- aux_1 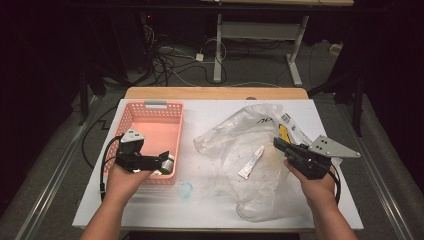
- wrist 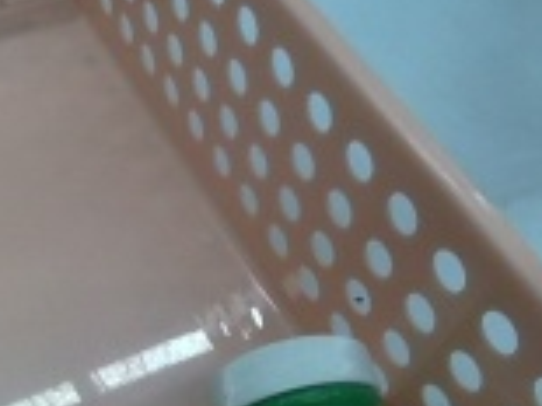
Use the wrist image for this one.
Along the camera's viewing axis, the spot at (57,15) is 26.9 cm out.
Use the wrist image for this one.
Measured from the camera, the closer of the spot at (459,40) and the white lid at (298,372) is the white lid at (298,372).
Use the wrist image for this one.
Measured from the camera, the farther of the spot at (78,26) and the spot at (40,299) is the spot at (78,26).
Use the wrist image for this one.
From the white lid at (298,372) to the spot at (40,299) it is 8.3 cm.
